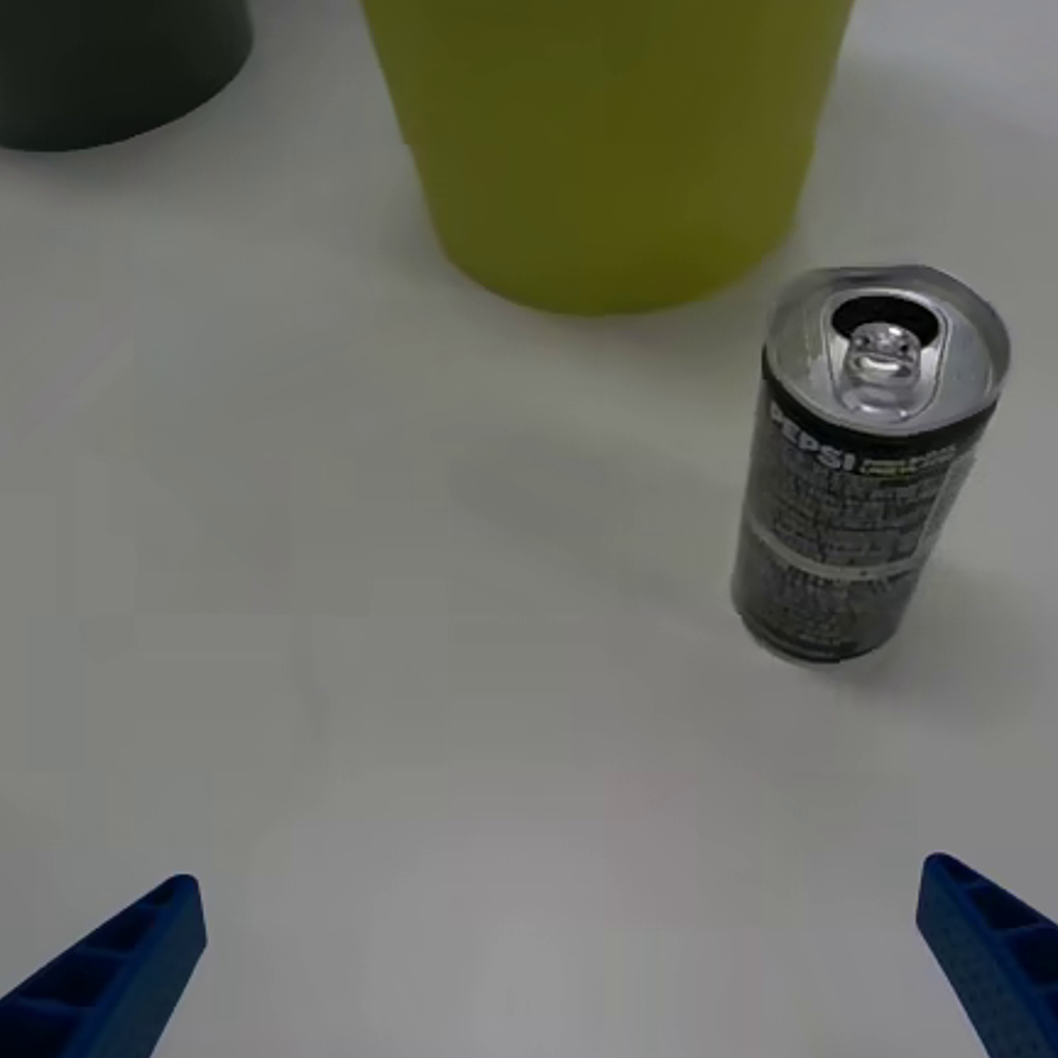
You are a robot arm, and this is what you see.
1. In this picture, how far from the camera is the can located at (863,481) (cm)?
That's 21.0 cm.
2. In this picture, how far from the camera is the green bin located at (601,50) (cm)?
That's 27.4 cm.
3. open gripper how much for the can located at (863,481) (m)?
Approximately 0.049 m.
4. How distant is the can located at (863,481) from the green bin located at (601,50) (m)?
About 0.158 m apart.
